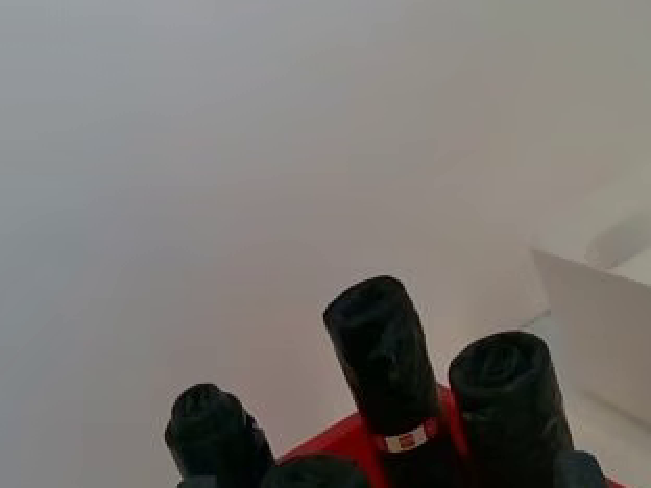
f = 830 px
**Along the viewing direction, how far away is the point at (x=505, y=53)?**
0.609 meters

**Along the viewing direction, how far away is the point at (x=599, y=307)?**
0.487 meters

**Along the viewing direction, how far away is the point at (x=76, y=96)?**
0.478 meters

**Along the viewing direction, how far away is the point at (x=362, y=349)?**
0.398 meters

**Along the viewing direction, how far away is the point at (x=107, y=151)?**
0.492 meters

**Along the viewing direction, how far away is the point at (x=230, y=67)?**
0.516 meters

